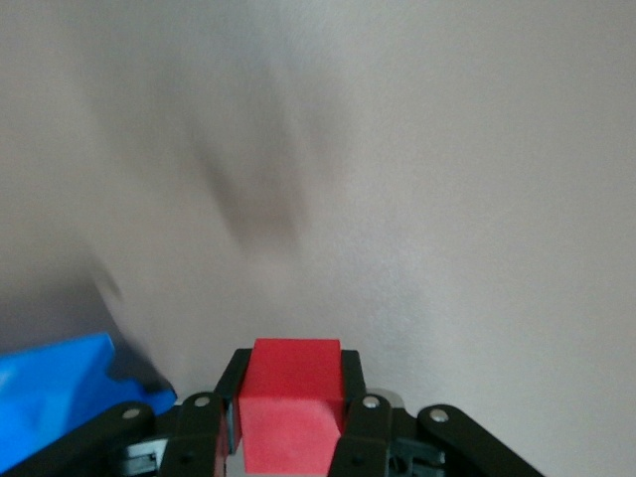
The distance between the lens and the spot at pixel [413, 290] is 25 centimeters.
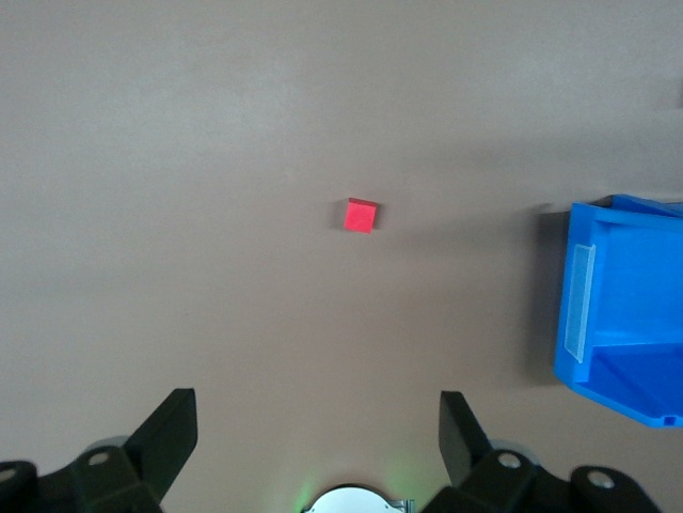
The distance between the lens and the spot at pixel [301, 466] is 68 centimeters.
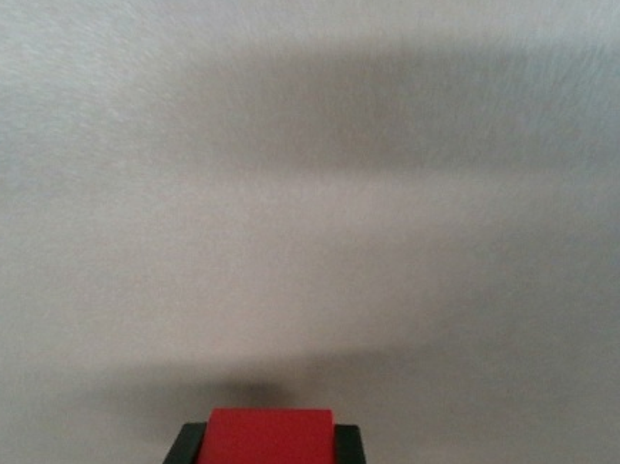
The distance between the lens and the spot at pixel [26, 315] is 15 centimeters.
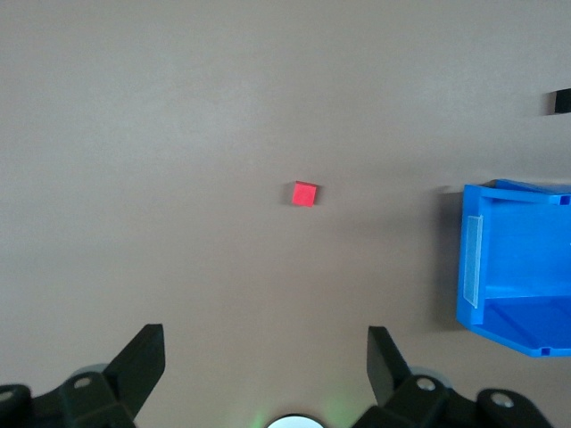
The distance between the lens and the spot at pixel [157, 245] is 63 centimeters.
